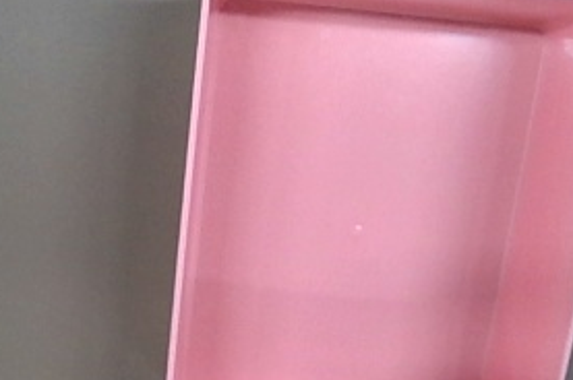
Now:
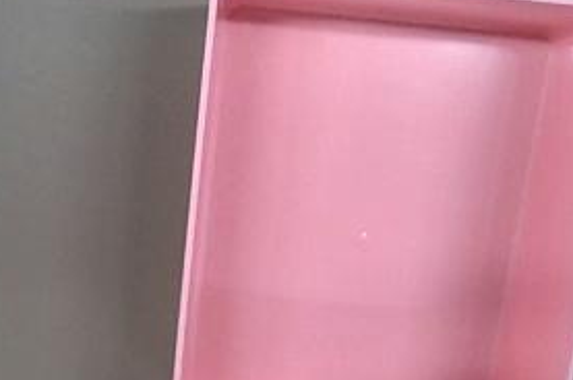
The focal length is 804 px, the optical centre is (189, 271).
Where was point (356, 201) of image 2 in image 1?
[350, 194]
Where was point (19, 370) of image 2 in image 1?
[13, 364]
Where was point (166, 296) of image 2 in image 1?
[160, 289]
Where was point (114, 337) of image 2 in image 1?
[108, 330]
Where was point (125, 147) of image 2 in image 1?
[118, 140]
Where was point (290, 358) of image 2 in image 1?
[284, 351]
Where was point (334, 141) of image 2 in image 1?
[327, 134]
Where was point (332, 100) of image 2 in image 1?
[325, 92]
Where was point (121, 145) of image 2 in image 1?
[114, 138]
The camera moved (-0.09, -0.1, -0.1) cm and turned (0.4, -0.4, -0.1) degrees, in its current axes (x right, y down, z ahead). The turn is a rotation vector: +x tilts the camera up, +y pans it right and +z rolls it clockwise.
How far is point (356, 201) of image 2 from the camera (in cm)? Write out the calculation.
Same point in image 1: (350, 194)
Lens distortion: small
Without the rotation = (350, 194) rotated by (-0.4, 0.4, 0.1) degrees = (356, 200)
Shift in y = 200 - 201 = -1 px, too small to triangulate
Depth by eye ≈ 56.2 cm
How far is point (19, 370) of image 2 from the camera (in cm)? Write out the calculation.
Same point in image 1: (13, 364)
Lens distortion: small
Without the rotation = (13, 364) rotated by (-0.4, 0.4, 0.1) degrees = (19, 369)
Shift in y = 369 - 370 = -1 px, too small to triangulate
Depth by eye ≈ 59.7 cm
